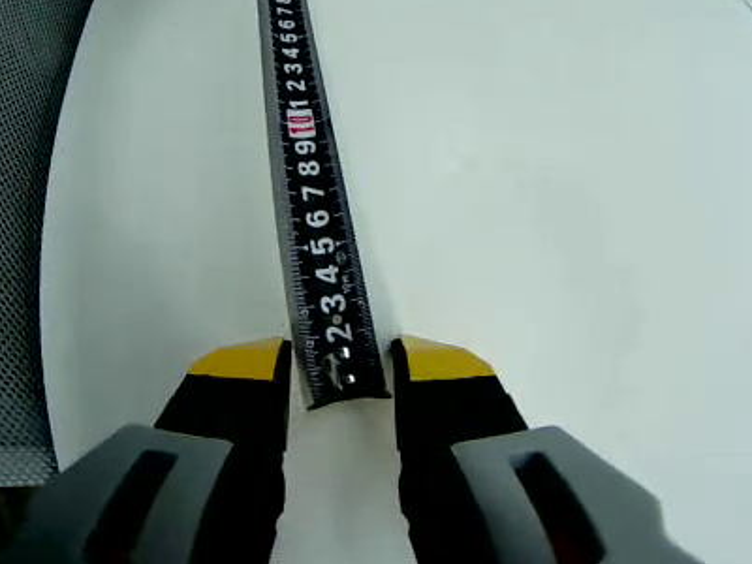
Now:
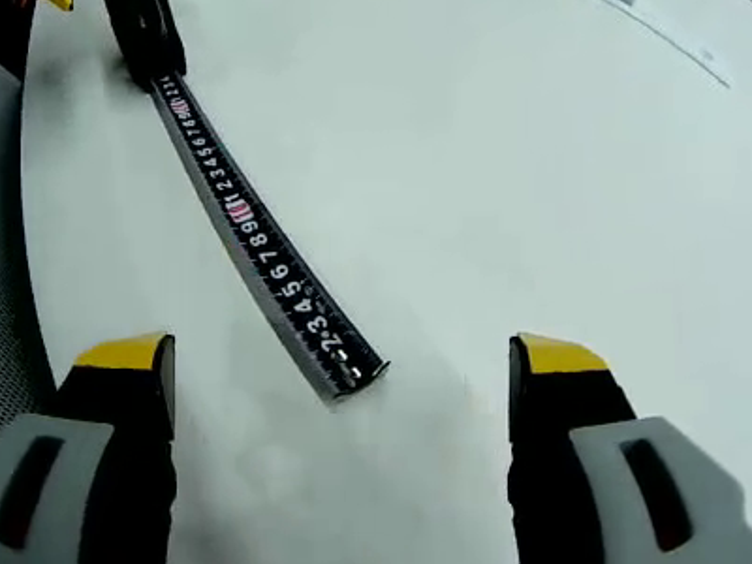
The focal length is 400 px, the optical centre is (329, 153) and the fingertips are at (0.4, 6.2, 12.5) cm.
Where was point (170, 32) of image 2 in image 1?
out of view
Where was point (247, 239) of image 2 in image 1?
[295, 164]
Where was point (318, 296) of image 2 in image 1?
[349, 269]
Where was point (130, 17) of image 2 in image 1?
out of view
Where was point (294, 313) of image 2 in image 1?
[312, 278]
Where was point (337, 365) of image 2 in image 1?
[332, 366]
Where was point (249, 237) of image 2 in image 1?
[298, 162]
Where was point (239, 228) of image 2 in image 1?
[292, 146]
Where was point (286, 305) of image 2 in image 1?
[307, 266]
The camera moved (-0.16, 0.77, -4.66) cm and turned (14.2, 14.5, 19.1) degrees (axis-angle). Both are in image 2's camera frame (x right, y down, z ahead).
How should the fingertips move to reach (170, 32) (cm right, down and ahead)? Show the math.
Match in image 1: out of view, so can't triangulate
Estimated depth ≈ 25.9 cm
Right of the camera ≈ -11.3 cm
Down from the camera ≈ -8.6 cm
From the fingertips = (right, down, depth) − fingertips = (-11.3, -8.6, 25.9) − (0.4, 6.2, 12.5) = (-11.7, -14.8, 13.4) cm
Between the fingers? no
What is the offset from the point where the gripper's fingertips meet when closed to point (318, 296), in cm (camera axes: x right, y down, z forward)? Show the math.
Match in image 1: (349, 269)
Lens distortion: small
Without the rotation = (349, 269) rotated by (-14.2, -14.5, -19.1) degrees = (304, 390)
Disparity in y = 390 − 296 = 94 px
Pixels from centre = 390 − 153 = 237 px
Depth = (focal length × move down − pixels from centre × move ahead) ÷ disparity = (400 × 0.77 − 237 × (-4.66)) ÷ 94 = (308 − (-1104.42)) ÷ 94 = 1412.42 ÷ 94 = 15.0 cm
Right of the camera ≈ -0.4 cm
Down from the camera ≈ 5.6 cm
From the fingertips = (right, down, depth) − fingertips = (-0.4, 5.6, 15.0) − (0.4, 6.2, 12.5) = (-0.8, -0.6, 2.5) cm
Between the fingers? no
